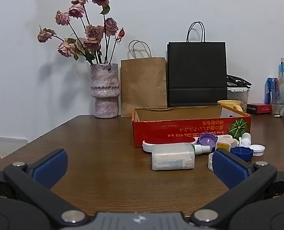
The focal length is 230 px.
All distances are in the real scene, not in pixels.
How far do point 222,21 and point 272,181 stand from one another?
1.08 meters

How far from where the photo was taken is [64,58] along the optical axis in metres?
1.08

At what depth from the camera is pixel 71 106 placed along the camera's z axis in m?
1.13

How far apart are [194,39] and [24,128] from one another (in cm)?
102.9

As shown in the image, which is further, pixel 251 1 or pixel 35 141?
pixel 251 1

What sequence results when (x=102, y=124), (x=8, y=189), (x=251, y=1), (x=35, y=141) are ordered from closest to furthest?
(x=8, y=189) → (x=35, y=141) → (x=102, y=124) → (x=251, y=1)

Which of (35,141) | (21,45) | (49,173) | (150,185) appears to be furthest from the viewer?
(21,45)

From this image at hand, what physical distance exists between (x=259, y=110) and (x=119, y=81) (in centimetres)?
66.8

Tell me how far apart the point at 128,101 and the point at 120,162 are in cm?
56.5

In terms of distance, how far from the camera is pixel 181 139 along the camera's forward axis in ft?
1.83

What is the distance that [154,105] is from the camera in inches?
39.41

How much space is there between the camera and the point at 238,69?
102.8 cm

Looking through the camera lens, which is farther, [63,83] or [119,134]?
[63,83]

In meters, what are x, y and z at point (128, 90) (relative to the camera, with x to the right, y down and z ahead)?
(-0.063, -0.111, 1.034)

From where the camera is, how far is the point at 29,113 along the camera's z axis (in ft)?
3.79

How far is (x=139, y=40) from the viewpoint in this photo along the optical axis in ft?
3.41

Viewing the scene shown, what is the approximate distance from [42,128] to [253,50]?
46.57 inches

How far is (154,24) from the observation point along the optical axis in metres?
1.02

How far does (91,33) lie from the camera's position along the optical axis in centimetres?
84.0

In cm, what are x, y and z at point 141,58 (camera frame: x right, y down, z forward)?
(-0.2, -25.8, 101.2)

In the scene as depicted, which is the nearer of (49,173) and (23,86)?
(49,173)

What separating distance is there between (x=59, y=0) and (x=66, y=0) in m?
0.05

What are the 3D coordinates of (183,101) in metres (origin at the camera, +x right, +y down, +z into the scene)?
(0.178, -0.055, 0.963)
